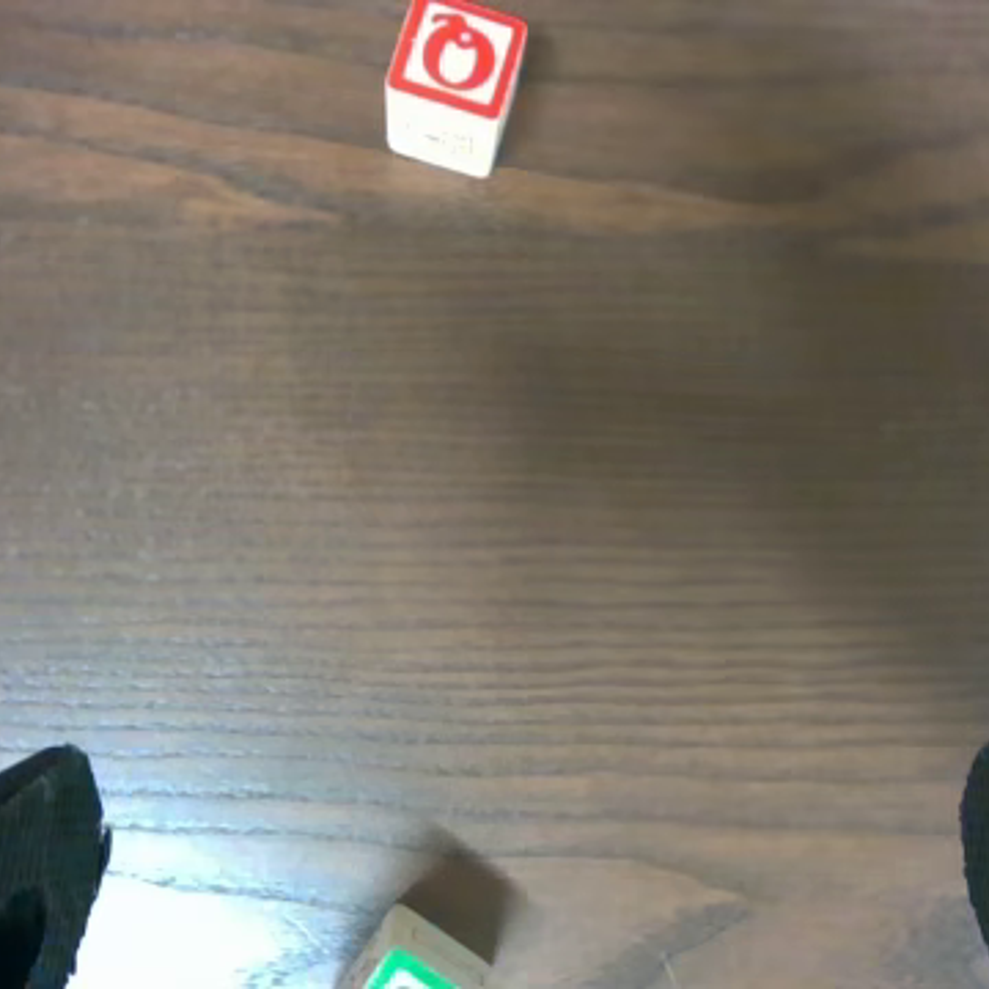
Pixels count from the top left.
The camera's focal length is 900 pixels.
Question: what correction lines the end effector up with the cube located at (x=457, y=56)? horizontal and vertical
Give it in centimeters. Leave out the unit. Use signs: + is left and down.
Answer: (1.7, -7.8)

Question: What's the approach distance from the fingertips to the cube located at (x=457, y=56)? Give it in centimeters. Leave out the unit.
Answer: 17.4

